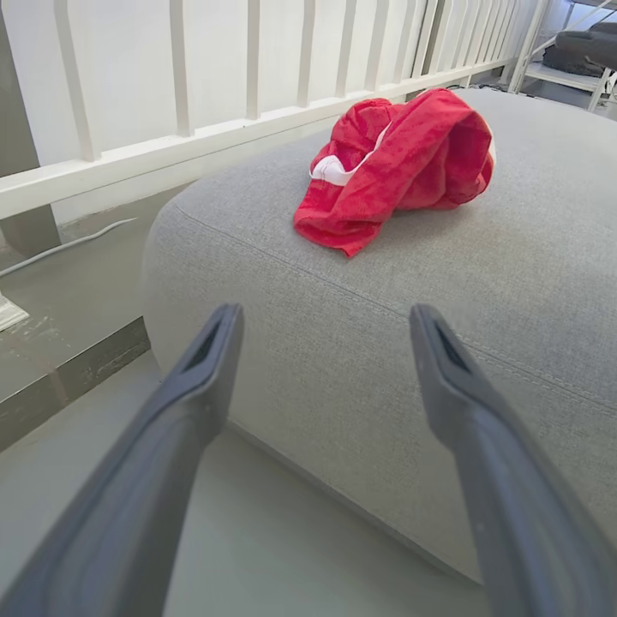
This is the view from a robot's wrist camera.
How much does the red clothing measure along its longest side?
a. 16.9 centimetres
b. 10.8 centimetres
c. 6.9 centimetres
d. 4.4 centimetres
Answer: a. 16.9 centimetres
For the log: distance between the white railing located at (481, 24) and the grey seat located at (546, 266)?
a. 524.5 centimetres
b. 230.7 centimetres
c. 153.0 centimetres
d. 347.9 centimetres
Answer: b. 230.7 centimetres
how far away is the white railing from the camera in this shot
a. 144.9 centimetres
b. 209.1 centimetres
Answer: b. 209.1 centimetres
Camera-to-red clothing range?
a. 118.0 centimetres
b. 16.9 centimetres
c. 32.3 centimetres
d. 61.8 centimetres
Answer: c. 32.3 centimetres
